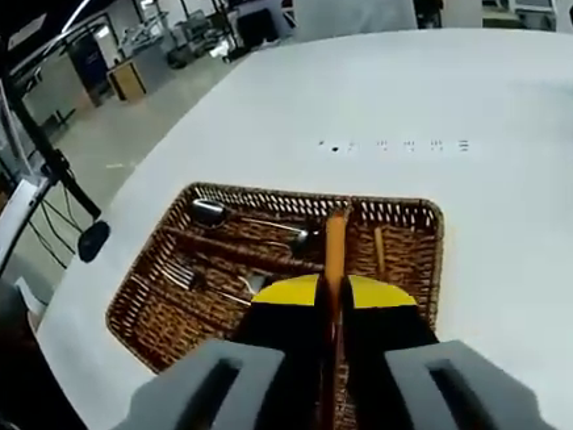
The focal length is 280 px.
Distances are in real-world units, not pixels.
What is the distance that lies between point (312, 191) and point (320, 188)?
0.012 metres

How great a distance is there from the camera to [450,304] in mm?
225

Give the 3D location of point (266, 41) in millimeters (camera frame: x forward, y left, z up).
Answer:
(3778, 405, 2694)

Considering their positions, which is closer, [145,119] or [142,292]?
[142,292]

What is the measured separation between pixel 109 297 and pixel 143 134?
3.124m

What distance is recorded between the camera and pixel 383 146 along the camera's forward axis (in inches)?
15.39

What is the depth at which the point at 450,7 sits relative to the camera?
159.4cm

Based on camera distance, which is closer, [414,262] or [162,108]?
[414,262]

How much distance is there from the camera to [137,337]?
31.7cm

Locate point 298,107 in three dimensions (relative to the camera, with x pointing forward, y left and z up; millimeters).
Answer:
(548, -23, 223)

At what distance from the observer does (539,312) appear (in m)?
0.173

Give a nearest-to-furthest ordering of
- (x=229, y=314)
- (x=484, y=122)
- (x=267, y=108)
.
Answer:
(x=229, y=314) < (x=484, y=122) < (x=267, y=108)

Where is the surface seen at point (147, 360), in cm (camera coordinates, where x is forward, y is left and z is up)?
(24.6, 15.4, -16.5)

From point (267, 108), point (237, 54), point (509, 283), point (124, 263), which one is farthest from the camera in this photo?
point (237, 54)

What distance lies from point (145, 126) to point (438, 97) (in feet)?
11.610

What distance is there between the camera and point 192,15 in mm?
4360

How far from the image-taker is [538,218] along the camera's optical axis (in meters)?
0.223

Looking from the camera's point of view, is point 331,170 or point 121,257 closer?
point 331,170

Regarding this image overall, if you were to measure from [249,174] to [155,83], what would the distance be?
4.966 meters

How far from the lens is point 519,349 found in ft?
0.543

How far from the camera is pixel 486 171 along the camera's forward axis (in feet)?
0.954

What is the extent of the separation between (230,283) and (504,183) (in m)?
0.361

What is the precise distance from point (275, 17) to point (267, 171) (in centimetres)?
420.3
